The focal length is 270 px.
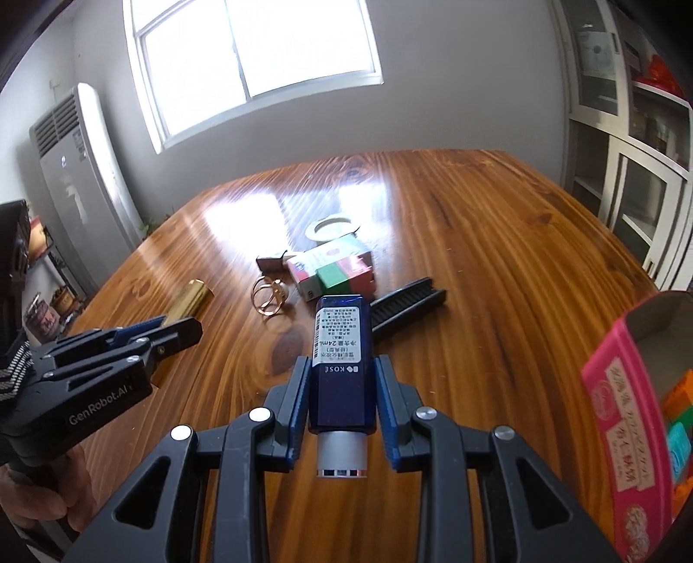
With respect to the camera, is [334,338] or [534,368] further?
[534,368]

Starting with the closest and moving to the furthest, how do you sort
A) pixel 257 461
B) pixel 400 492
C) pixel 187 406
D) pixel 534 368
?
pixel 257 461 < pixel 400 492 < pixel 534 368 < pixel 187 406

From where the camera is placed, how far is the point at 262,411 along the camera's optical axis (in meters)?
0.080

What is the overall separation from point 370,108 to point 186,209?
2.934ft

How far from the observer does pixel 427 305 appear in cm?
20.7

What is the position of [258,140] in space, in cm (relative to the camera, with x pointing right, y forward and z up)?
(-41.7, 113.4, 78.4)

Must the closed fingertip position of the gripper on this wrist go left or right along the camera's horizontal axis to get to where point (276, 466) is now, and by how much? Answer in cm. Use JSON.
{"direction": "left", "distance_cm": 2.0}

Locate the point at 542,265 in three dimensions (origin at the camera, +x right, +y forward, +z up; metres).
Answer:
(0.215, 0.226, 0.033)

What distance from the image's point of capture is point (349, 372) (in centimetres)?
10.9

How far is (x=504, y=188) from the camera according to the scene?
0.378m

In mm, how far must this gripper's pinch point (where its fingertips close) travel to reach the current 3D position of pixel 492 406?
104

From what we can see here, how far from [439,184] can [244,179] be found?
0.589 m

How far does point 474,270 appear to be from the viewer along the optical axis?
0.241 meters

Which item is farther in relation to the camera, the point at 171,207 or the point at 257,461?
the point at 171,207

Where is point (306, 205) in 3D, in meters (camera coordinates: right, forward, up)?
(-0.060, 0.441, 0.158)

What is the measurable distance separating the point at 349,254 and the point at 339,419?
0.177m

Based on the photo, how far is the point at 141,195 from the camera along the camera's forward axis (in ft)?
4.501

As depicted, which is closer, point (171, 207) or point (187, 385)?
point (187, 385)

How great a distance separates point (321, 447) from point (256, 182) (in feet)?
2.321

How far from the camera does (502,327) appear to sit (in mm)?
186

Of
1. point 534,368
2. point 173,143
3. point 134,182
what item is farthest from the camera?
point 134,182

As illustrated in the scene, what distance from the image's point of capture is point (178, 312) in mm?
156

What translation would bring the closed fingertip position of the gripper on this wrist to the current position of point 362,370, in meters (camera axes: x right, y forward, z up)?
(0.008, -0.020, 0.005)

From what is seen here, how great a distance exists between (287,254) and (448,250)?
177mm

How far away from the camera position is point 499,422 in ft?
0.437

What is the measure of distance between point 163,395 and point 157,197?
1752 mm

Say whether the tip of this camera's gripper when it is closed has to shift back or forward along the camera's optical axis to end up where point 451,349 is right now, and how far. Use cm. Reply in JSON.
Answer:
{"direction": "forward", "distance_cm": 5.4}
